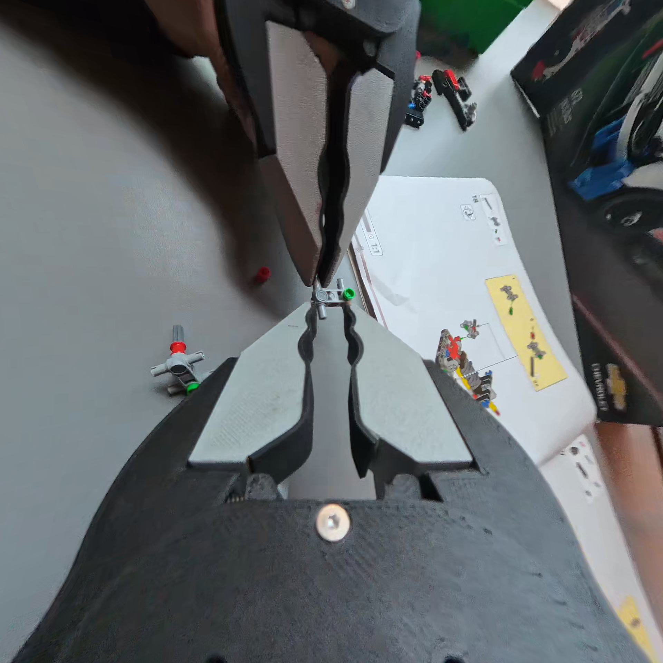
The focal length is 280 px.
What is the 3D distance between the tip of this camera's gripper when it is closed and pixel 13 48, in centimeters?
22.6

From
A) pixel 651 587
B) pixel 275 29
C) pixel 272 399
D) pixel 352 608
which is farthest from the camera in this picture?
pixel 651 587

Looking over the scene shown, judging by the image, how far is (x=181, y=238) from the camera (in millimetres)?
166

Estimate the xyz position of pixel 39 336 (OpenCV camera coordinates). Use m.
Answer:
(-0.138, 0.002, 0.132)

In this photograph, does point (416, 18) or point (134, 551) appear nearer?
point (134, 551)

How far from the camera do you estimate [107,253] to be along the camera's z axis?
0.150 m

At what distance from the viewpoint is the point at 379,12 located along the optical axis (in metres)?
0.114

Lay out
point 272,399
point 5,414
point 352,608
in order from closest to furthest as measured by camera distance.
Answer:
point 352,608, point 272,399, point 5,414

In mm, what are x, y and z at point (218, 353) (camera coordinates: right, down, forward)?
(-65, 13, 160)

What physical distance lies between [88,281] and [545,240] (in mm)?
410

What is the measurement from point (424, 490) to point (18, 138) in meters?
0.244

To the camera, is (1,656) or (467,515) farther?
(1,656)

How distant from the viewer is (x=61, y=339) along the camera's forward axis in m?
0.134

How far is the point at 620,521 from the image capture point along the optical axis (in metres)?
0.262

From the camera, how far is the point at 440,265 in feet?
0.781

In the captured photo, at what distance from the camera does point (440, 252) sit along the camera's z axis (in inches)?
9.54

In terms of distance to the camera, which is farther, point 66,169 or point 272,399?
point 66,169

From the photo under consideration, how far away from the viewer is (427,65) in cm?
29.6

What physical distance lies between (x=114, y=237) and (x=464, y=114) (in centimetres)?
34.0

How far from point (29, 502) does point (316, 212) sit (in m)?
0.178

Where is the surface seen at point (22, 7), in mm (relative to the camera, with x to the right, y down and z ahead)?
(-178, -186, 160)

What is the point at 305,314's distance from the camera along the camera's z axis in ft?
0.396

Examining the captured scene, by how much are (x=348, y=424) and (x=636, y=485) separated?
331mm

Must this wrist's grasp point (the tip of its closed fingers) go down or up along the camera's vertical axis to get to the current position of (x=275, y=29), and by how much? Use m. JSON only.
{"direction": "up", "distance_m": 0.095}

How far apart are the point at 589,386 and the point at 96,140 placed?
17.71 inches

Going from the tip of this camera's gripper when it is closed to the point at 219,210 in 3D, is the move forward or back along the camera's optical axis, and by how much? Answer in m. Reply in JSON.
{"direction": "forward", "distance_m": 0.025}

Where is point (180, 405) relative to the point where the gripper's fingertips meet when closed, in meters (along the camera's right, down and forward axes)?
(-0.042, 0.035, -0.075)
